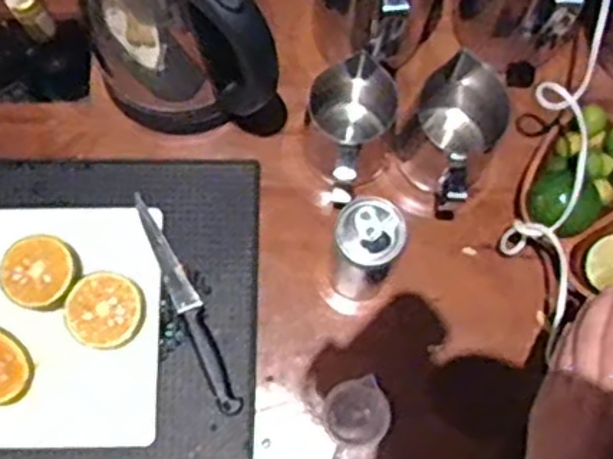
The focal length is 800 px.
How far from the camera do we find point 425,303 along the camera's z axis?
0.725m

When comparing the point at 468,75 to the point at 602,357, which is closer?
the point at 602,357

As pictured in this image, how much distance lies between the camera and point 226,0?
56.1 centimetres

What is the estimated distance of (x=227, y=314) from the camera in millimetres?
716

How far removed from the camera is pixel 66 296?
0.685m

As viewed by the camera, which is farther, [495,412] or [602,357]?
[495,412]

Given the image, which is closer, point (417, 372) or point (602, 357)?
point (602, 357)

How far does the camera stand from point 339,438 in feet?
2.294

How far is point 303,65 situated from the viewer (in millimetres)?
789

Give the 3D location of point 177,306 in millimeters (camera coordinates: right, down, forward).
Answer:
(-115, 68, 712)

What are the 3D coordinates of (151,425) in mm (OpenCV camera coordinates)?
(-133, 168, 683)

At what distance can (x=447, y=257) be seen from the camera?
73.8 centimetres

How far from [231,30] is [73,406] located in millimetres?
346

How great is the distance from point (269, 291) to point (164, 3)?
264 millimetres

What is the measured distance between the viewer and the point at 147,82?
0.713 meters

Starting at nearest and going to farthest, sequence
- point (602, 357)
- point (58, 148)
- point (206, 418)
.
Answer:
point (602, 357), point (206, 418), point (58, 148)

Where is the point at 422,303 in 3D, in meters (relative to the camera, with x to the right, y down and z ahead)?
(0.105, 0.067, 0.725)

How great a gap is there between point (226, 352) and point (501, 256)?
0.265m

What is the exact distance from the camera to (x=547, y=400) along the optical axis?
23.06 inches

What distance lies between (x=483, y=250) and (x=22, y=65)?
489mm

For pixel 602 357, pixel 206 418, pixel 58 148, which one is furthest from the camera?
pixel 58 148

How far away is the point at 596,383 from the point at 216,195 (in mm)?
367

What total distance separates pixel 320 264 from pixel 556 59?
0.288 metres
